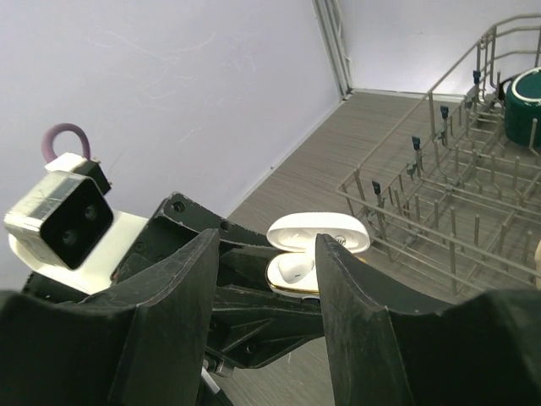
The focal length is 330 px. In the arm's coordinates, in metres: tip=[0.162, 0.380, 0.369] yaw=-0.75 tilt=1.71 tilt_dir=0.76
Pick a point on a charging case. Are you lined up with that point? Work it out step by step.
Charging case: pixel (292, 277)
Where the gripper would land if lowered vertically: (290, 280)
Offset right in the picture ≈ 0.001 m
Offset up in the picture ≈ 0.002 m
Picture right, in the arm's axes = (cos(yaw), sin(yaw)) = (cos(-0.75), sin(-0.75)) = (0.732, -0.682)
Picture up, in the arm's axes = (-sin(yaw), cos(yaw)) = (0.682, 0.732)
Move = offset right · picture right + offset up · picture up = 0.001 · (0.732, -0.682) + 0.002 · (0.682, 0.732) = (0.002, 0.001) m
Target = tip + move = (0.162, 0.380) + (0.002, 0.001) = (0.164, 0.381) m
Length of the move = √(0.002² + 0.001²) = 0.002 m
Lined up (within 0.02 m)? 0.002 < 0.02, so yes
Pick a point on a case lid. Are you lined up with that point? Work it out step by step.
Case lid: pixel (293, 233)
Where the gripper would land if lowered vertically: (290, 280)
Offset right in the picture ≈ 0.008 m
Offset up in the picture ≈ 0.018 m
Picture right, in the arm's axes = (cos(yaw), sin(yaw)) = (cos(-0.75), sin(-0.75)) = (0.732, -0.682)
Picture up, in the arm's axes = (-sin(yaw), cos(yaw)) = (0.682, 0.732)
Move = offset right · picture right + offset up · picture up = 0.008 · (0.732, -0.682) + 0.018 · (0.682, 0.732) = (0.018, 0.008) m
Target = tip + move = (0.162, 0.380) + (0.018, 0.008) = (0.180, 0.388) m
Length of the move = √(0.018² + 0.008²) = 0.01970 m
Lined up (within 0.02 m)? 0.01970 < 0.02, so yes
